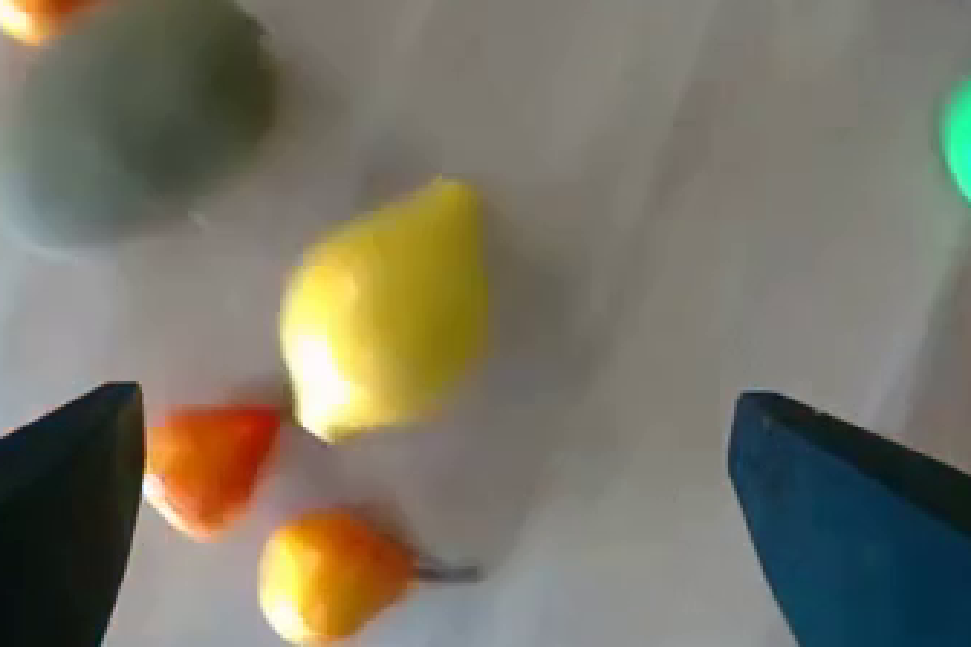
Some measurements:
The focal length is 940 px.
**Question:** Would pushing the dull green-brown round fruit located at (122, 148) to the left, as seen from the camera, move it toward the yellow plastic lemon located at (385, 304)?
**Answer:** no

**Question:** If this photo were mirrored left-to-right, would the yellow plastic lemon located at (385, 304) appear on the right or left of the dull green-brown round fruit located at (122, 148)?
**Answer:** left

